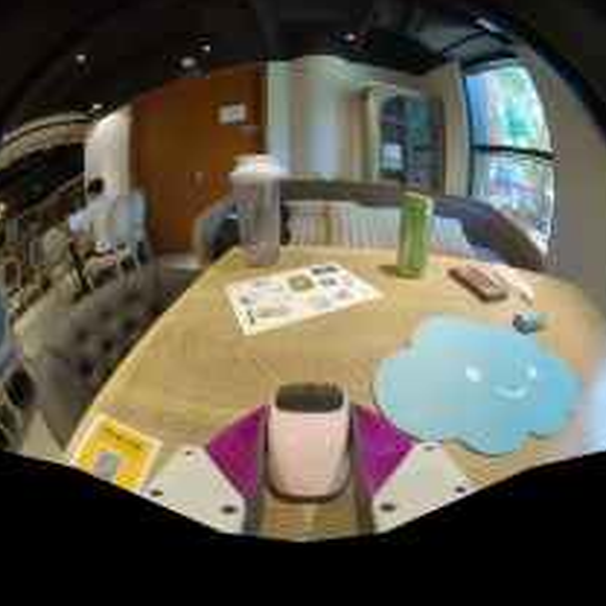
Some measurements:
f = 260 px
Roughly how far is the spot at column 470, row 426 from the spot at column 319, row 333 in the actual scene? 0.20 m
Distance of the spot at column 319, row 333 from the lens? 0.31 m
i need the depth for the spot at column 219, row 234 1.25 m
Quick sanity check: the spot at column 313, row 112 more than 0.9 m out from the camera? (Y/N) Y
